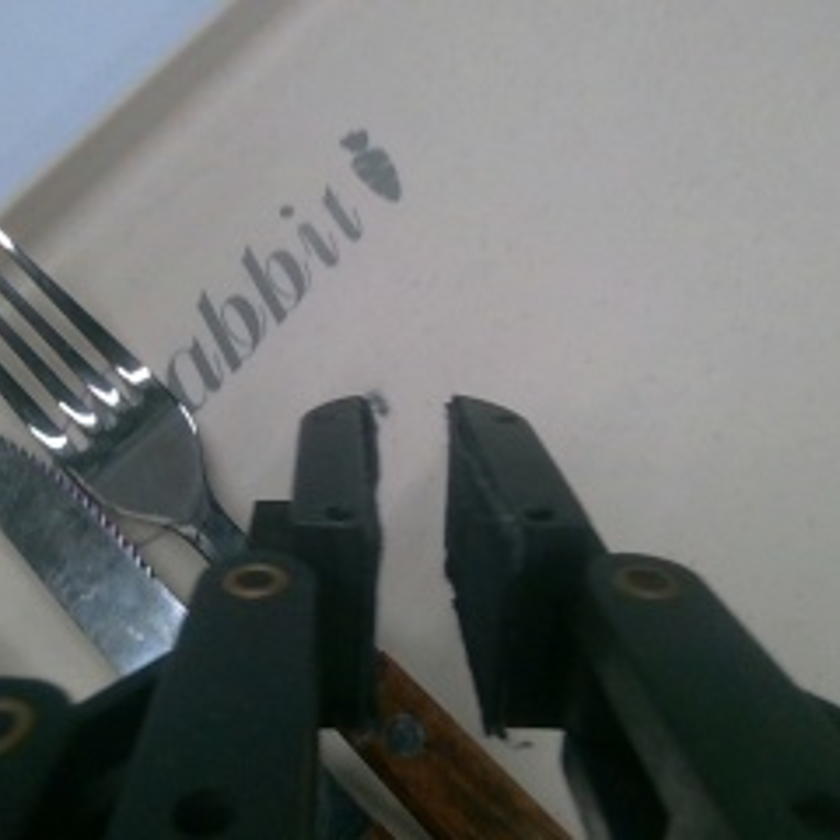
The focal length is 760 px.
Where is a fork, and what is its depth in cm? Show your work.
Pixel: (134, 460)
Edge pixels: (49, 447), (136, 360)
Apparent span = √((136 − 49)² + (447 − 360)²) = 123 px
Real span ≈ 2.3 cm
Depth = focal length × real span ÷ apparent span = 760 × 2.3 ÷ 123 = 14.2 cm
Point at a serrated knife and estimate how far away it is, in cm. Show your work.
Pixel: (124, 607)
Edge pixels: (21, 554), (88, 497)
Apparent span = √((88 − 21)² + (554 − 497)²) = 88 px
Real span ≈ 1.5 cm
Depth = focal length × real span ÷ apparent span = 760 × 1.5 ÷ 88 = 13.0 cm
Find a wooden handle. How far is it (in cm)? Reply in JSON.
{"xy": [449, 782], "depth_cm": 10.8}
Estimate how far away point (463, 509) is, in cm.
9.4
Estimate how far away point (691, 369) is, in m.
0.14
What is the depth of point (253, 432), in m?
0.14
